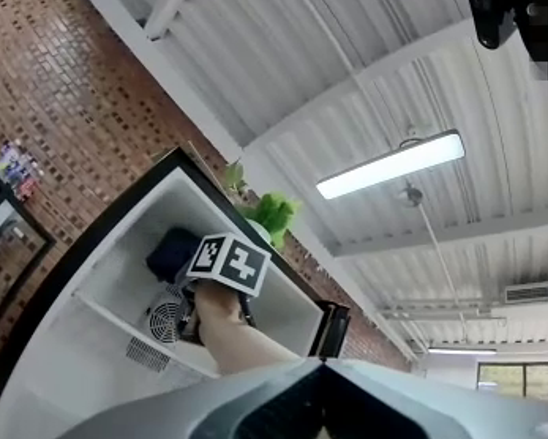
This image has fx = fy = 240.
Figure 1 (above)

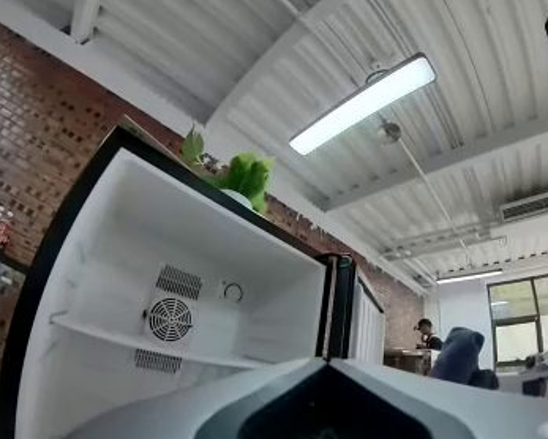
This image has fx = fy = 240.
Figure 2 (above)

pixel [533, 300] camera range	2.56 metres.
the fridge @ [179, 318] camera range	0.43 metres.
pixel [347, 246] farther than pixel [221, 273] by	2.66 metres.
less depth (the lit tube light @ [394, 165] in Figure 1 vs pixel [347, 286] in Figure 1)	The lit tube light @ [394, 165] in Figure 1.
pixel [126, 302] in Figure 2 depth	0.39 metres.
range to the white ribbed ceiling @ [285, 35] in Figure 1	1.64 metres.
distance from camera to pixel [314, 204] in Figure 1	2.77 metres.
